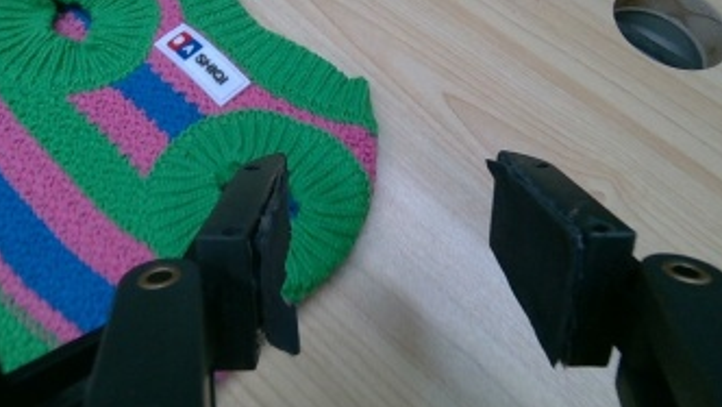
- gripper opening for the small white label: 0.016m
